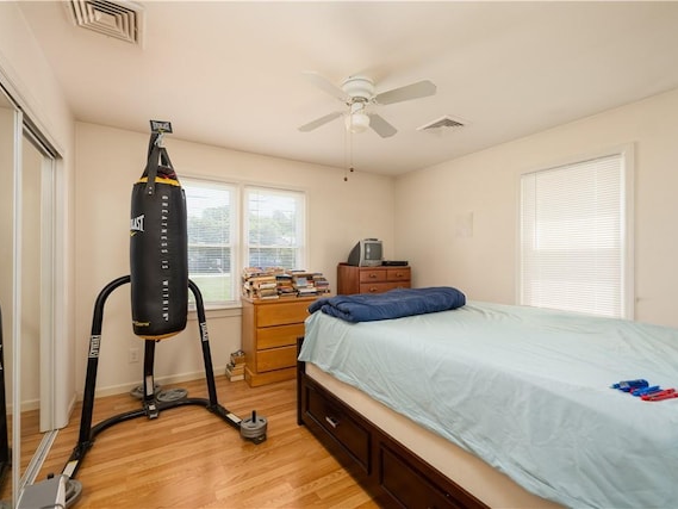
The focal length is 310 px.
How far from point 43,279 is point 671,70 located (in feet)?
14.6

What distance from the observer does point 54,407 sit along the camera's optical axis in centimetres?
217

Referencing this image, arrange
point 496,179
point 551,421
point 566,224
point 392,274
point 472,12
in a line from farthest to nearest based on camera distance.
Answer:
1. point 392,274
2. point 496,179
3. point 566,224
4. point 472,12
5. point 551,421

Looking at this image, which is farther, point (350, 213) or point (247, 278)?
point (350, 213)

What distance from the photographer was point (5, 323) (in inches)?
56.1

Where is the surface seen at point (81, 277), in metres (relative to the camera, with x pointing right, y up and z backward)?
(-2.32, -0.20, -2.72)

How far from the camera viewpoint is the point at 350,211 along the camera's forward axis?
14.2 ft

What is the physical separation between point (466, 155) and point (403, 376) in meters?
3.12

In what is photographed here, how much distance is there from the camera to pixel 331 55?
1.86 metres

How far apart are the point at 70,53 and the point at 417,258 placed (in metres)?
3.93

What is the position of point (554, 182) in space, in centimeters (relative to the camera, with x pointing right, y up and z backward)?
(203, 67, -299)

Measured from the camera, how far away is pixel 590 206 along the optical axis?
2764mm

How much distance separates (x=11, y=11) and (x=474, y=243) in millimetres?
3943

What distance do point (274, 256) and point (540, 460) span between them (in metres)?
3.23

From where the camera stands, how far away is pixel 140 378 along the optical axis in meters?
2.94

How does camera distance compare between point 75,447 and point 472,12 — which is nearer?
point 472,12

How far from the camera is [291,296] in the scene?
3.34m

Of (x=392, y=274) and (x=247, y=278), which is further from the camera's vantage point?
(x=392, y=274)

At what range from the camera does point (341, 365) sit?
73.3 inches

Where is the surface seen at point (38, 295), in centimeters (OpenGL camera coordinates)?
(-204, -27, -204)

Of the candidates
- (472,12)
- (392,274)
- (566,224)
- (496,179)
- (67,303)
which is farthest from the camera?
(392,274)

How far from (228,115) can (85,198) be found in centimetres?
152

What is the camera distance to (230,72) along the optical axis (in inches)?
79.7
